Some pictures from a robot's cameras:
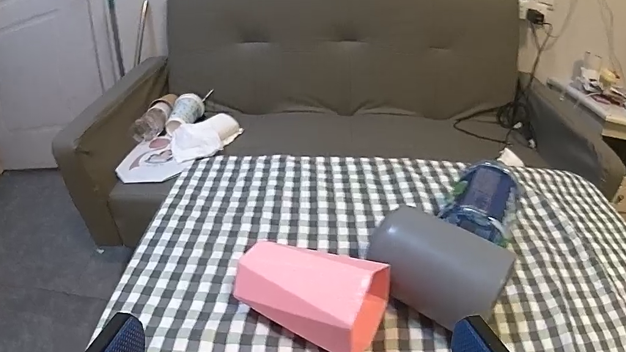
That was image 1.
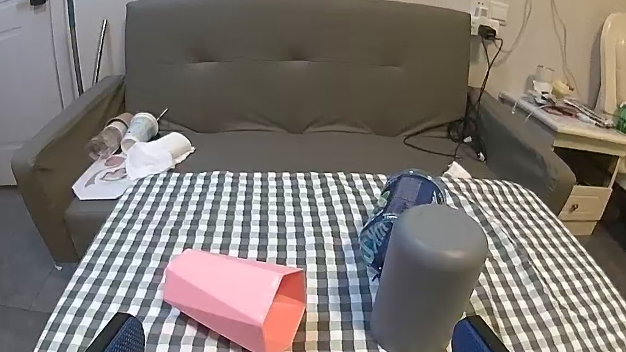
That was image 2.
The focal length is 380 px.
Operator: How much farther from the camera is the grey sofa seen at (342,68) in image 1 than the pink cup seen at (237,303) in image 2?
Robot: 853 mm
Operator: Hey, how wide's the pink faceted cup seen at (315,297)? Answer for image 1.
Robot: 58 mm
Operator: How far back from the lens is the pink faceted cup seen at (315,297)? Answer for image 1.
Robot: 223 mm
